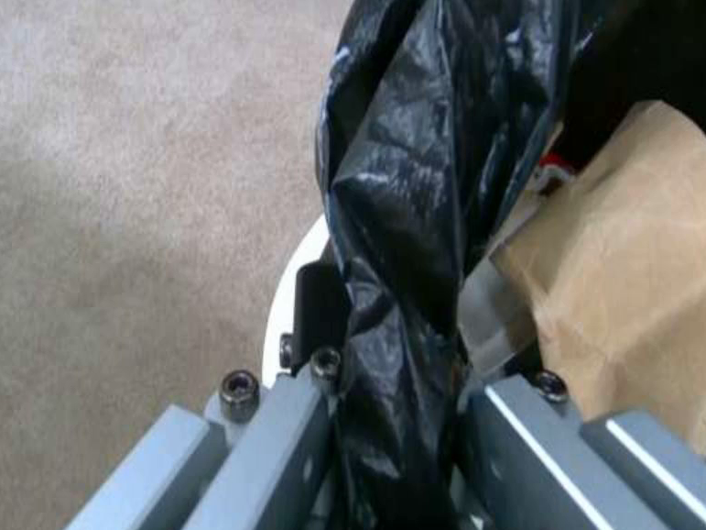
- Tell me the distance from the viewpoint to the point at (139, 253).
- about 0.639 metres
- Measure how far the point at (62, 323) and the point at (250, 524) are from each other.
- about 0.619 metres
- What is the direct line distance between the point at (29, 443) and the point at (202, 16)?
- about 0.767 metres
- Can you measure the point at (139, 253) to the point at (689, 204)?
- about 0.650 metres
